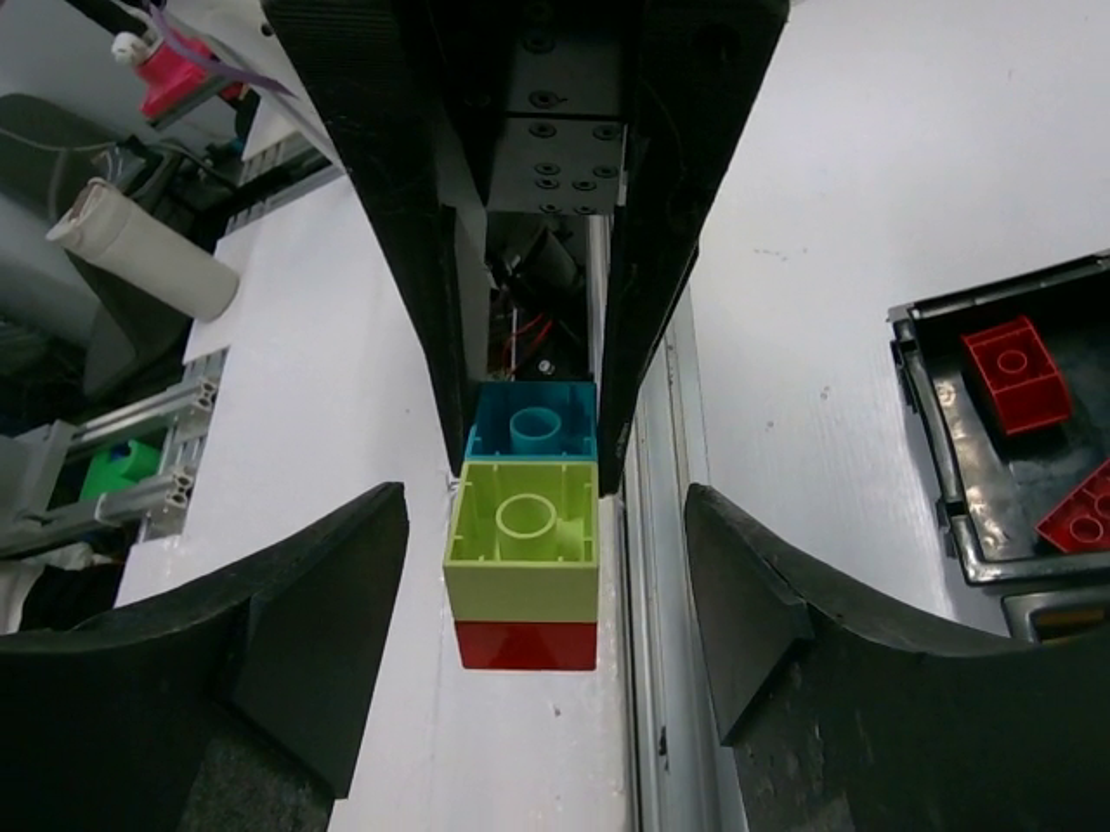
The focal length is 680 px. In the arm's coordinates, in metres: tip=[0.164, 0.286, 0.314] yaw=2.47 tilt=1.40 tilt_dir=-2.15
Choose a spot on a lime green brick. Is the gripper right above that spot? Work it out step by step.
Lime green brick: pixel (533, 576)
Spot straight below the gripper: (549, 502)
Gap right in the image: about 0.000 m
Gap up in the image: about -0.018 m
Image right, in the arm's axes = (cos(yaw), sin(yaw)) = (cos(2.47), sin(2.47)) = (-0.783, 0.622)
Image up, in the arm's axes = (-sin(yaw), cos(yaw)) = (-0.622, -0.783)
Move = gap right * image right + gap up * image up = 0.000 * (-0.783, 0.622) + (-0.018) * (-0.622, -0.783) = (0.011, 0.014) m
New position = tip + move = (0.164, 0.286) + (0.011, 0.014) = (0.175, 0.300) m
Length of the move = sqrt(0.011^2 + 0.014^2) = 0.018 m
Lined up (within 0.02 m)? 0.018 < 0.02, so yes
